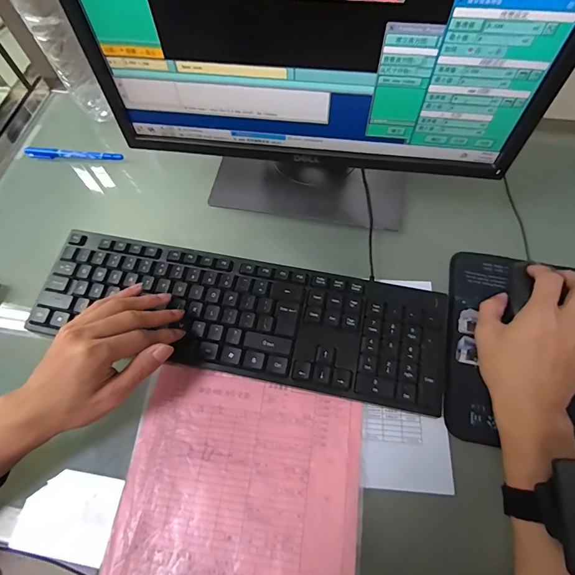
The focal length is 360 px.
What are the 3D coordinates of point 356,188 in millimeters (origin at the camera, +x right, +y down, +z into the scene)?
(89, -128, 463)

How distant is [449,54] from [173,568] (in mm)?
472

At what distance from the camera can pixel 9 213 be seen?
18.83 inches

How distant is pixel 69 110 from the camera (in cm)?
54.4

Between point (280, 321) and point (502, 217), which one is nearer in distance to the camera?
point (280, 321)

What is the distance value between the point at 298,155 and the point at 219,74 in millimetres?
106

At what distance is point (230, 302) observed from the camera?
1.242ft

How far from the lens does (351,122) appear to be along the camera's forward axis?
0.345 meters

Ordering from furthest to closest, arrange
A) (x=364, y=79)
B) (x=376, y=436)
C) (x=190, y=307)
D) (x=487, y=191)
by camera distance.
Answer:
(x=487, y=191), (x=190, y=307), (x=376, y=436), (x=364, y=79)

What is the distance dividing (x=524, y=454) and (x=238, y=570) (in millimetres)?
253

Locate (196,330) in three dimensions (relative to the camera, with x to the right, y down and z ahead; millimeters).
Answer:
(-94, 44, 369)

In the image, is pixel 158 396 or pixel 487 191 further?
pixel 487 191

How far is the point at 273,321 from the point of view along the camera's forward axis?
36.8cm

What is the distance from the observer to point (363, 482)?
0.323 meters

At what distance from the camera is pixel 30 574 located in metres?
0.927

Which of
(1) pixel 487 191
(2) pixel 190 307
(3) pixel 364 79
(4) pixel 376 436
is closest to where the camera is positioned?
(3) pixel 364 79

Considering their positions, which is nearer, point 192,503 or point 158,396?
point 192,503

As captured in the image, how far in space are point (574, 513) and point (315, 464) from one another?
7.47 inches

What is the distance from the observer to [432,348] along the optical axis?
0.353 meters

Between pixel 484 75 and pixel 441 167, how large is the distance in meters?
0.093

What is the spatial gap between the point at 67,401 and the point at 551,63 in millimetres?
464

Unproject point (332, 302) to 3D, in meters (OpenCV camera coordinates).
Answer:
(0.047, 0.016, 0.373)

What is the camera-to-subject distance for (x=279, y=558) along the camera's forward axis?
0.298m
